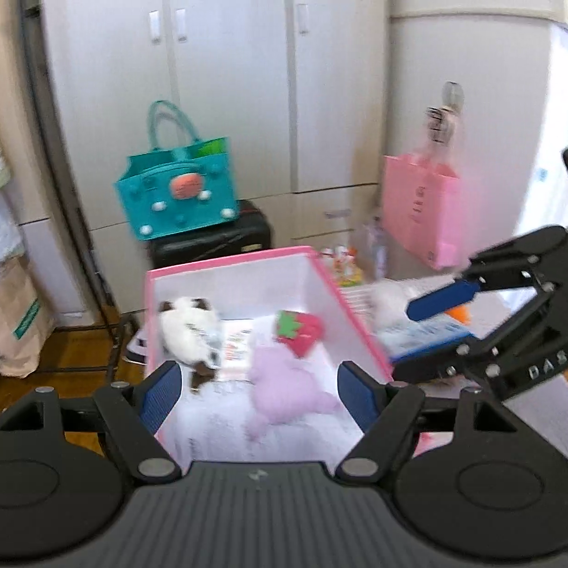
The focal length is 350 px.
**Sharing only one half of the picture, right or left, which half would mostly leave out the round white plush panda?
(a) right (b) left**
a

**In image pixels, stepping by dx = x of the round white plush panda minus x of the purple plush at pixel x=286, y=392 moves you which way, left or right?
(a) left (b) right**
a

